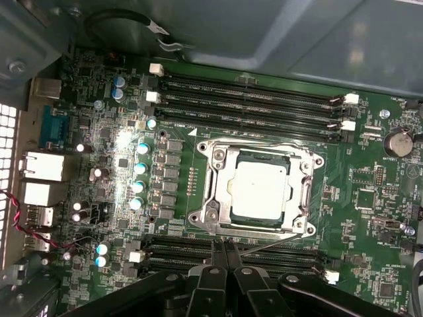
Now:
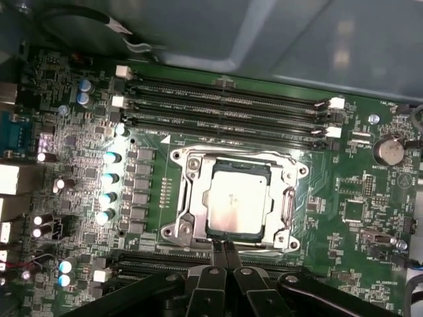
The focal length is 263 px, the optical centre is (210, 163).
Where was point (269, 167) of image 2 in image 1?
[288, 158]
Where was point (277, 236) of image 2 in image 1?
[295, 222]
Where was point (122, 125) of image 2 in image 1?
[154, 118]
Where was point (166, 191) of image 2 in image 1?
[193, 180]
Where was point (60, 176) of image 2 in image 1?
[95, 166]
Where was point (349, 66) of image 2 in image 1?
[363, 65]
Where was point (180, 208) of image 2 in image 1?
[206, 195]
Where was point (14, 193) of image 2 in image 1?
[59, 179]
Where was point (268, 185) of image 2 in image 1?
[287, 175]
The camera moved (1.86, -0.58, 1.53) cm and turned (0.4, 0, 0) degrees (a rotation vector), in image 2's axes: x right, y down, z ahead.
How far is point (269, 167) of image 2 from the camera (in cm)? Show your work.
Same point in image 1: (288, 158)
Lens distortion: small
With the camera's turn undone = (288, 158) rotated by (-0.4, 0, 0) degrees = (288, 160)
Shift in x = 288 − 269 = 19 px
Pixels from centre = 288 − 210 = 78 px
Depth = (focal length × move right − pixels from centre × move ahead) ÷ shift = (263 × 1.86 − 78 × 1.53) ÷ 19 = (489.18 − 119.34) ÷ 19 = 369.84 ÷ 19 = 19.5 cm
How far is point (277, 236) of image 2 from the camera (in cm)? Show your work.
Same point in image 1: (295, 222)
Lens distortion: small
With the camera's turn undone = (295, 222) rotated by (-0.4, 0, 0) degrees = (295, 224)
Shift in x = 295 − 277 = 18 px
Pixels from centre = 295 − 210 = 85 px
Depth = (focal length × move right − pixels from centre × move ahead) ÷ shift = (263 × 1.86 − 85 × 1.53) ÷ 18 = (489.18 − 130.05) ÷ 18 = 359.13 ÷ 18 = 20.0 cm
